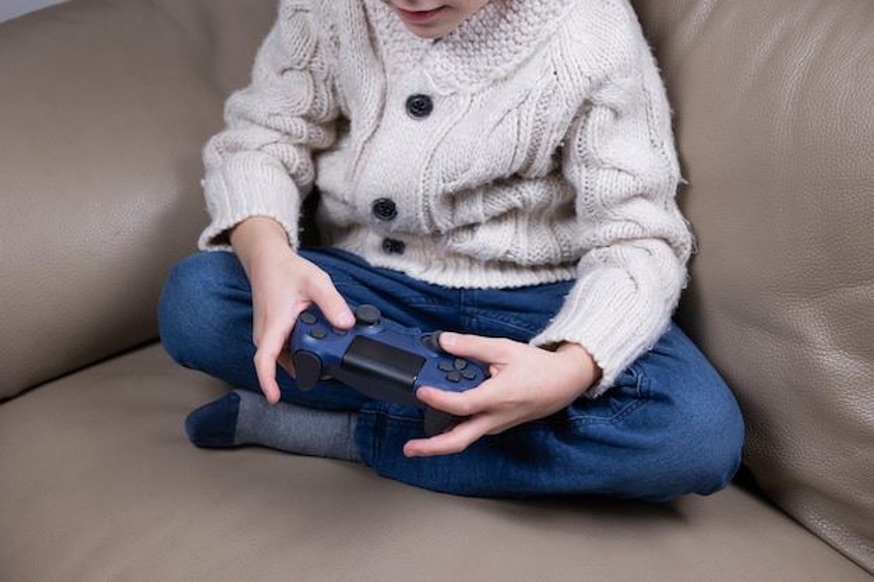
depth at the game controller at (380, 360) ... 109.3 centimetres.
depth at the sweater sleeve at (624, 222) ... 125.4 centimetres.
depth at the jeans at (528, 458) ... 121.3 centimetres.
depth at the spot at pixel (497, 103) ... 126.4 centimetres.
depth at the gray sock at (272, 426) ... 127.4 centimetres.
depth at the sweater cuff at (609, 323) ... 118.0 centimetres.
